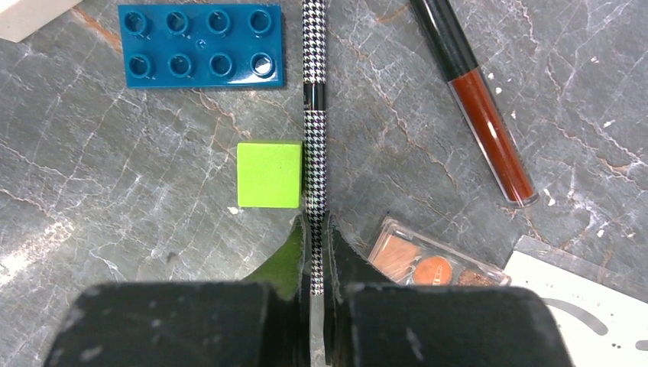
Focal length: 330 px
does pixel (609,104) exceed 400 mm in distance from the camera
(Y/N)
N

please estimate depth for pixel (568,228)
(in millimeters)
~161 mm

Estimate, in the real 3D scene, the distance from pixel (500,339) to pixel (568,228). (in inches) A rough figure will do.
~7 in

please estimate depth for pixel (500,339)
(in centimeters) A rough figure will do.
~3 cm

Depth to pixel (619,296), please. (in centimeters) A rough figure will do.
~17 cm

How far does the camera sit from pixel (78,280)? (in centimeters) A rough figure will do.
~16 cm

